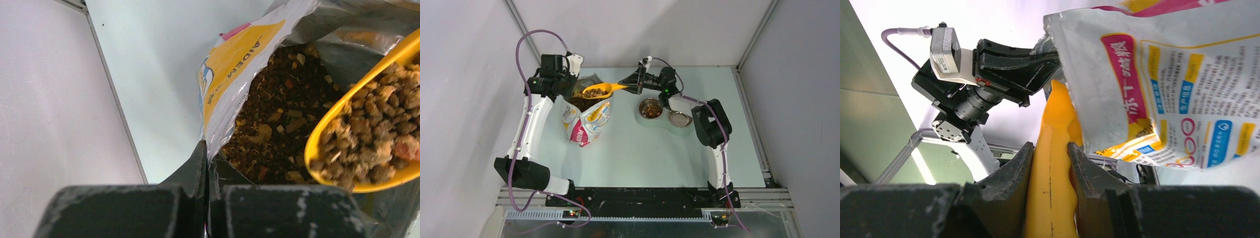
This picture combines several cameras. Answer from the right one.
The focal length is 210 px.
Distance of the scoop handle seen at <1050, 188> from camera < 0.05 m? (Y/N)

N.

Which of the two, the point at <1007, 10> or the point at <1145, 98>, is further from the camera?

the point at <1007, 10>

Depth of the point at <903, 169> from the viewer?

It's 0.884 m away.

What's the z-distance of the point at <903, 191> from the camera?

I'd estimate 0.034 m.

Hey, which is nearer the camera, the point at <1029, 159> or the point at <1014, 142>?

The point at <1029, 159> is closest.

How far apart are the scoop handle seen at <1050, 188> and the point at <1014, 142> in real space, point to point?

Roughly 0.834 m in a straight line.

